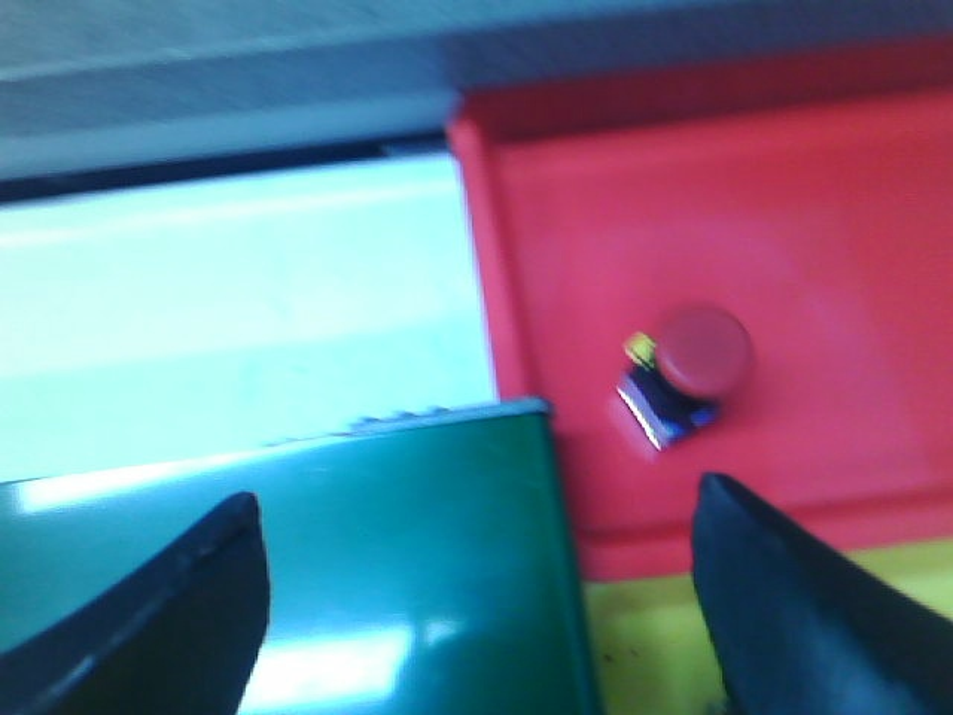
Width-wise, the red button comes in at 3.7 cm.
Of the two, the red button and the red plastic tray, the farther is the red plastic tray.
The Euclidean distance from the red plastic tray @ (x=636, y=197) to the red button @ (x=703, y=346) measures 14.3 cm.
